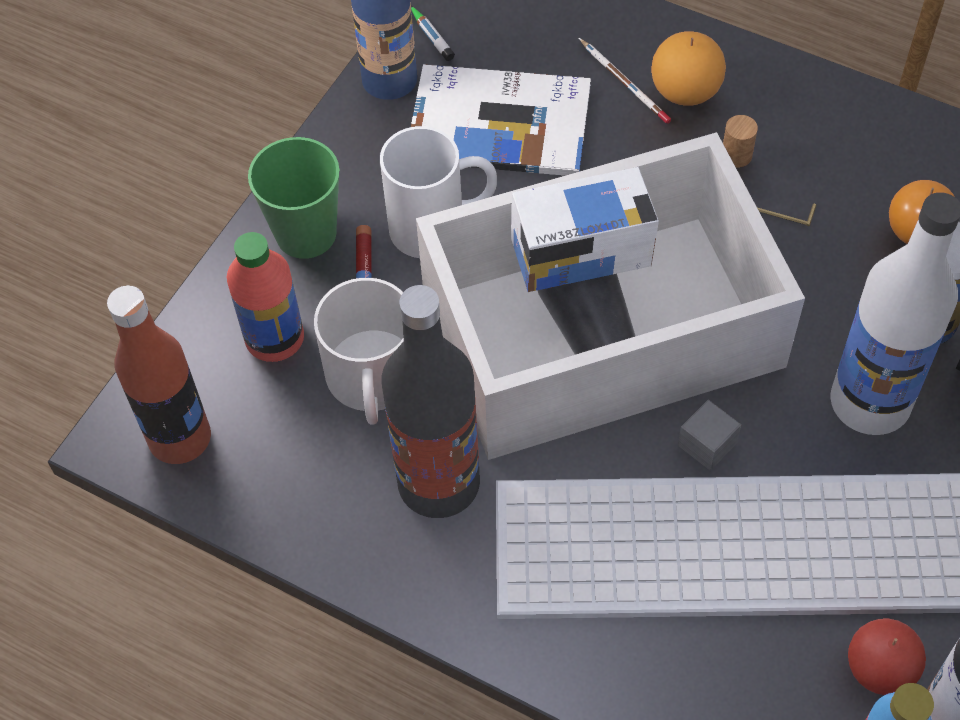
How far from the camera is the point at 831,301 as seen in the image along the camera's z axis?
1.551 metres

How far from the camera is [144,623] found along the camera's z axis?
2.071 metres

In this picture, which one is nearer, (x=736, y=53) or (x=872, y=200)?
(x=872, y=200)

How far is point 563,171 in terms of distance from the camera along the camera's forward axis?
163.4 cm

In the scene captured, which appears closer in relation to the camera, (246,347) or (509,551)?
(509,551)

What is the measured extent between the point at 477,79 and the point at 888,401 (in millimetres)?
569

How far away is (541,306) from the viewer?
155.4cm

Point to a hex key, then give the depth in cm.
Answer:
(791, 218), 160.0 cm

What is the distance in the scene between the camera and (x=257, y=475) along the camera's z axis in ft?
4.822

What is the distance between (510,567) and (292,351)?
31.2 centimetres

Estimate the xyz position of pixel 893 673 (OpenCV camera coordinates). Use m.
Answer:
(0.339, 0.257, 1.303)

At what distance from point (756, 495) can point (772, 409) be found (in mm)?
102

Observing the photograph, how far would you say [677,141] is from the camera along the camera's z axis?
1.659 metres

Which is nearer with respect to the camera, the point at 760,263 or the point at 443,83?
the point at 760,263

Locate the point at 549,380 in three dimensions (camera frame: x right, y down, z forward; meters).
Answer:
(0.060, 0.018, 1.384)

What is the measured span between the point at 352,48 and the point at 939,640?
154.1cm

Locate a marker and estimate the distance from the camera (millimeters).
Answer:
(433,35), 1729 millimeters

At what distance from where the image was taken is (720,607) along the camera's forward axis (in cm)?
137.6

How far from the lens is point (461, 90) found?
1.688 m
